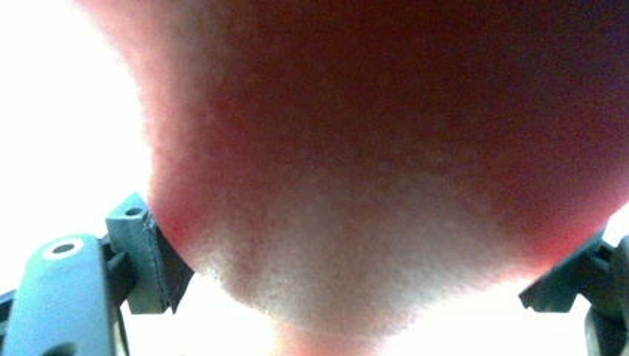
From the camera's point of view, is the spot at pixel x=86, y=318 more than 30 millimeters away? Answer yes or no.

yes

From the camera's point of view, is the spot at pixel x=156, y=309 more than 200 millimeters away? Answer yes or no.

no

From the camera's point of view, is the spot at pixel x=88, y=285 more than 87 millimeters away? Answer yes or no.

no

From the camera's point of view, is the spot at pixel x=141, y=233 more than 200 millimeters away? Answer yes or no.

no

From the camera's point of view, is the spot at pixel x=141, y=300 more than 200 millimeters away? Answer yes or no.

no

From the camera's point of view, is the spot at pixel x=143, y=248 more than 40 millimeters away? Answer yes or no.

yes

